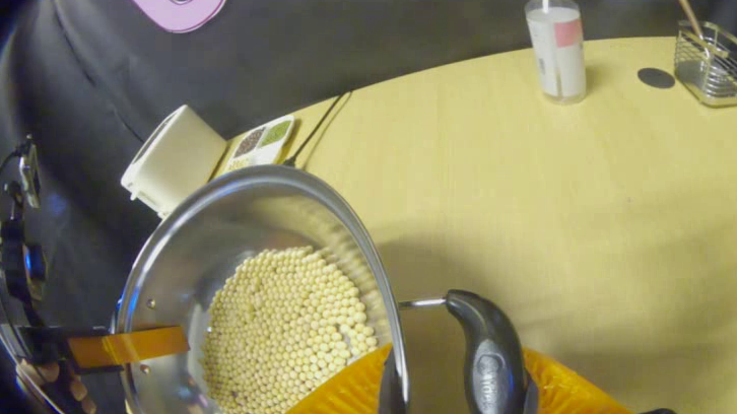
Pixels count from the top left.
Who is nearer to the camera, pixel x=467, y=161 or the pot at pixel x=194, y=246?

pot at pixel x=194, y=246

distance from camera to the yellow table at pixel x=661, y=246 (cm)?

19.6

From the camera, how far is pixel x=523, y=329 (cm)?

22.9

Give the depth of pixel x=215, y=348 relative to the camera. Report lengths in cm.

24.4

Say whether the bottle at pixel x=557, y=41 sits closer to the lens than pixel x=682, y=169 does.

No

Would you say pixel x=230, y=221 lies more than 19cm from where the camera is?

Yes

